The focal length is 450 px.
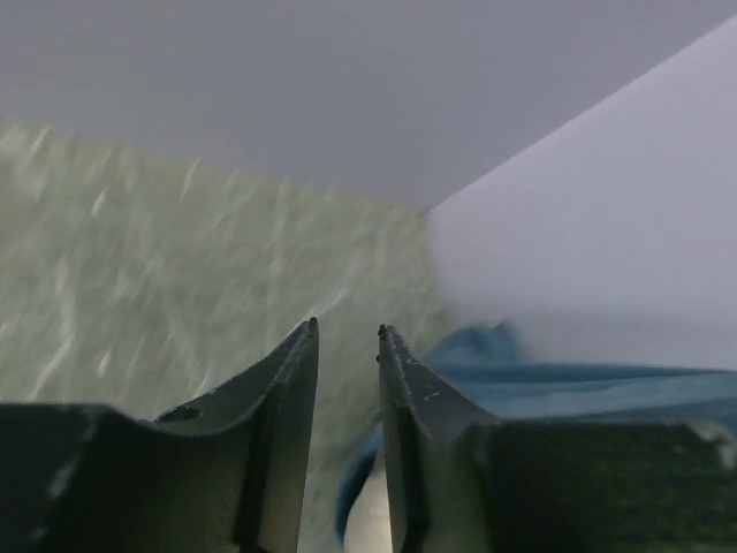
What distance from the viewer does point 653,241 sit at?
657 millimetres

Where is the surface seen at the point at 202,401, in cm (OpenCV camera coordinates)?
(-3.1, 2.3, 8.3)

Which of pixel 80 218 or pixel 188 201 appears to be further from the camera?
pixel 188 201

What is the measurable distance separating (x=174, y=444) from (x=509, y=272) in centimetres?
83.5

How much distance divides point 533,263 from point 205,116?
57.5cm

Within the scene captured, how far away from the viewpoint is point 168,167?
635 millimetres

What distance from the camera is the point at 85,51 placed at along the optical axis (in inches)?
17.38

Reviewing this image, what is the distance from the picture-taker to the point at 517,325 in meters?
0.81

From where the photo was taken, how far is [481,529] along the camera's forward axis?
0.110 ft

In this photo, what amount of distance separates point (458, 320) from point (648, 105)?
0.48 metres

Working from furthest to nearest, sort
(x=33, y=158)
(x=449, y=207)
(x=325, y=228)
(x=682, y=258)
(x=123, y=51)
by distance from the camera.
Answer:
1. (x=449, y=207)
2. (x=325, y=228)
3. (x=682, y=258)
4. (x=33, y=158)
5. (x=123, y=51)

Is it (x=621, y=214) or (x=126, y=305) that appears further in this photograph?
(x=621, y=214)

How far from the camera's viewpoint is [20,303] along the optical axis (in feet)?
1.55

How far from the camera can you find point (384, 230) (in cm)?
90.2

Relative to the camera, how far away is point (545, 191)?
783 mm

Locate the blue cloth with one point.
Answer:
[554, 380]

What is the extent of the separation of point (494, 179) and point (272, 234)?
436mm

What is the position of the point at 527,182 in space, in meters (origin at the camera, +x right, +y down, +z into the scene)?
(0.290, -0.174, 0.808)
